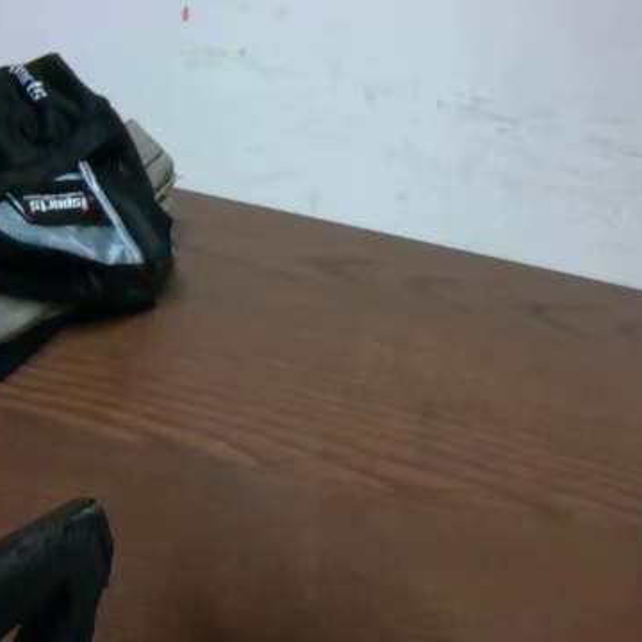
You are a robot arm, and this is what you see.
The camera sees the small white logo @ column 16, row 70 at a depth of thirty-four centimetres.
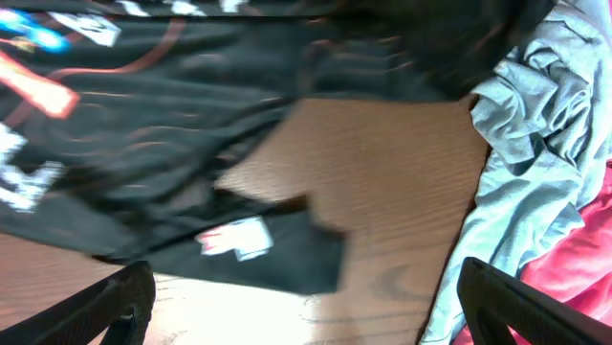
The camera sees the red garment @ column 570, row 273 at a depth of thirty centimetres.
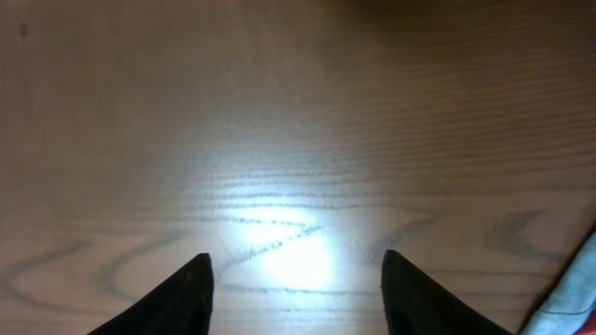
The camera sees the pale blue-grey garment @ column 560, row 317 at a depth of twenty-three centimetres.
